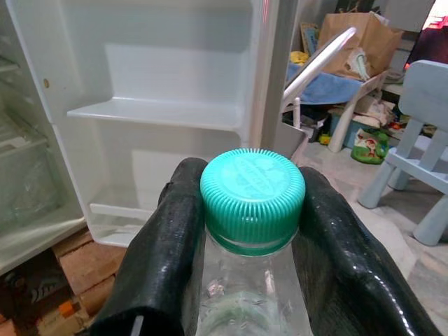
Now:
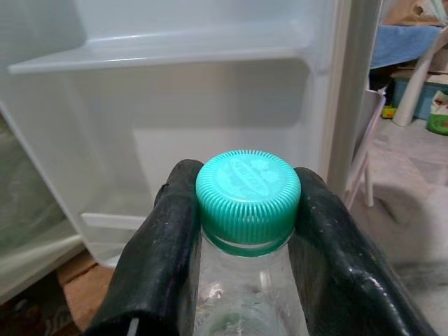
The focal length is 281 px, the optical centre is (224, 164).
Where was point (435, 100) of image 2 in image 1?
[357, 135]
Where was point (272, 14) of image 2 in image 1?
[225, 102]
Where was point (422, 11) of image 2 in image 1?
[350, 68]
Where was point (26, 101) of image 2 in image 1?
[70, 130]
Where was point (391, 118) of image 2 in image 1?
[327, 145]
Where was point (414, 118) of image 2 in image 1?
[343, 147]
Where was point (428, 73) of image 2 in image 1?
[354, 113]
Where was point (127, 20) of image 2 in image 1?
[142, 91]
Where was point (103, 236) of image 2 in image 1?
[101, 221]
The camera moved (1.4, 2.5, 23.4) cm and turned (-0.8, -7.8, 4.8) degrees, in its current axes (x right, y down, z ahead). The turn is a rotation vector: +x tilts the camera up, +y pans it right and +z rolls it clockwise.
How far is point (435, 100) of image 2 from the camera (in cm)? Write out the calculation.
Same point in image 1: (357, 135)
Lens distortion: small
With the camera's turn undone = (357, 135) rotated by (0.8, 7.8, -4.8) degrees = (404, 115)
Disparity in x = 404 - 435 = -31 px
Pixels from centre = 404 - 224 = 180 px
Depth = (focal length · move right - pixels from centre · move ahead) / disparity = (281 · 1.4 - 180 · 23.4) / (-31) = (393.4 - 4212) / (-31) = -3818.6 / (-31) = 123.2 cm
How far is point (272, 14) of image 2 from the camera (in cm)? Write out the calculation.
Same point in image 1: (225, 102)
Lens distortion: small
With the camera's turn undone = (225, 102) rotated by (0.8, 7.8, -4.8) degrees = (258, 96)
Disparity in y = 96 - 14 = 82 px
Pixels from centre = 96 - 164 = -68 px
Depth = (focal length · move down - pixels from centre · move ahead) / disparity = (281 · 2.5 - (-68) · 23.4) / 82 = (702.5 - (-1591.2)) / 82 = 2293.7 / 82 = 28.0 cm
